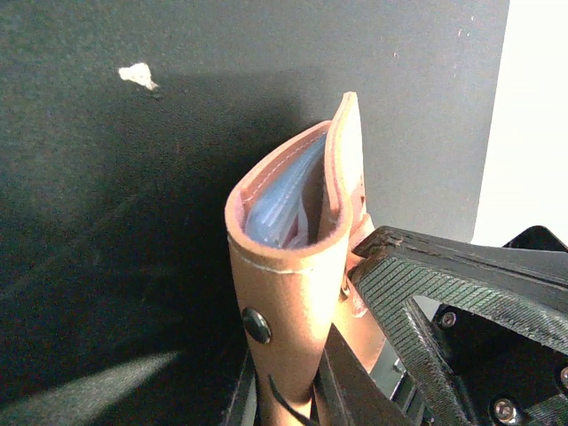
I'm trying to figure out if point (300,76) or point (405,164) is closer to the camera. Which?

Point (300,76).

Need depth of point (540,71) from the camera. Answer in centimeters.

45.6 centimeters.

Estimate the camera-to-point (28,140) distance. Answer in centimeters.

4.9 centimeters.

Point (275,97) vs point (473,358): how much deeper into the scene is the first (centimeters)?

2.1 centimeters.

